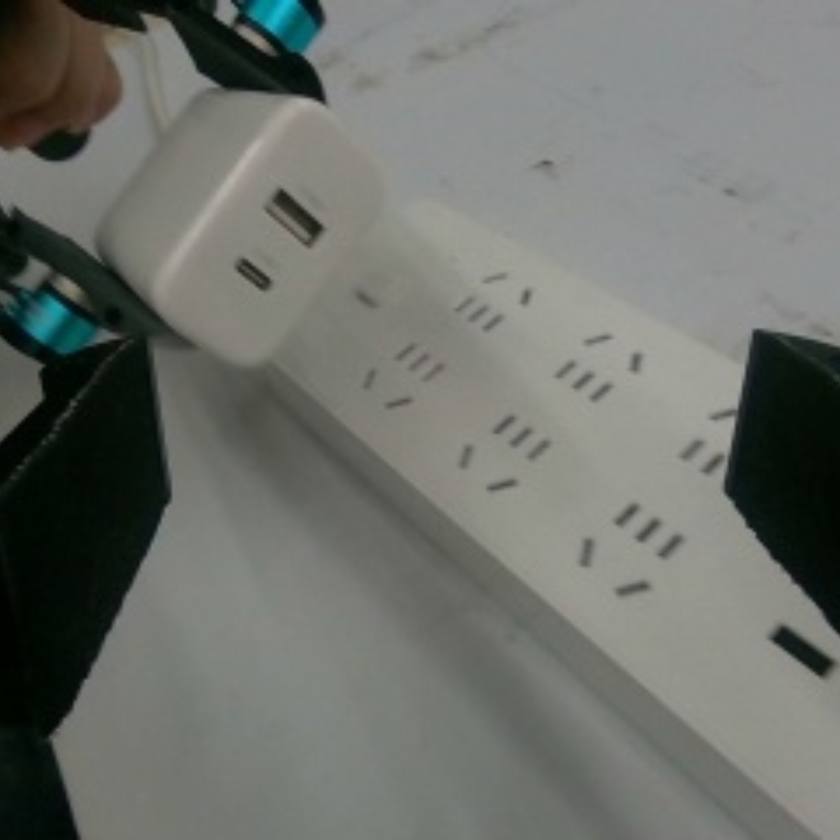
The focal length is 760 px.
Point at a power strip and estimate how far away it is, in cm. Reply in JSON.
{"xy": [530, 411], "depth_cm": 21.1}
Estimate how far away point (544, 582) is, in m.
0.181
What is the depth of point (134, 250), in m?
0.147
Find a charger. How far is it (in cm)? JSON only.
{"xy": [243, 215], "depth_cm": 13.9}
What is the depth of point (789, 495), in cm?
9.8
